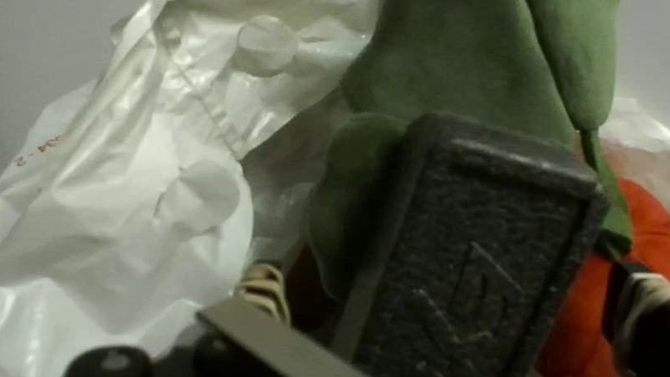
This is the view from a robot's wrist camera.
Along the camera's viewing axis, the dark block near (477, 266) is 15.2 centimeters out.
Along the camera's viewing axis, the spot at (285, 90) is 21.2 centimeters out.
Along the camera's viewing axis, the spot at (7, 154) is 29.8 centimeters out.
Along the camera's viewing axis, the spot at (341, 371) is 9.4 centimeters out.
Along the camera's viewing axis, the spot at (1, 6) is 26.9 centimeters out.
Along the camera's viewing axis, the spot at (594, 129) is 19.9 centimeters out.
